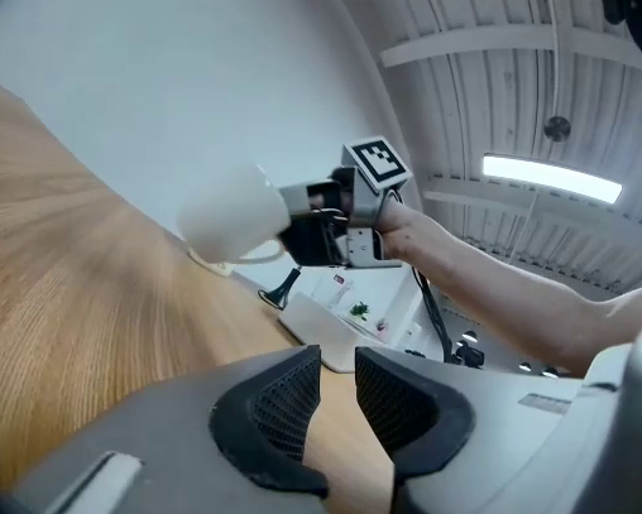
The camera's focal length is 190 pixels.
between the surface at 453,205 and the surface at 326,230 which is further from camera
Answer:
The surface at 453,205
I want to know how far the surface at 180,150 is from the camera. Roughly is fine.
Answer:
0.75 metres
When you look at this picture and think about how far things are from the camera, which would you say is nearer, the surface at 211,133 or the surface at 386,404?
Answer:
The surface at 386,404
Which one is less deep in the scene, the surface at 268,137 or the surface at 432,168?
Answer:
The surface at 268,137
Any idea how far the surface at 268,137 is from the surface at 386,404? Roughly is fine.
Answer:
1.29 metres
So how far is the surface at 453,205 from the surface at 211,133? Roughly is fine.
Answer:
3.03 metres
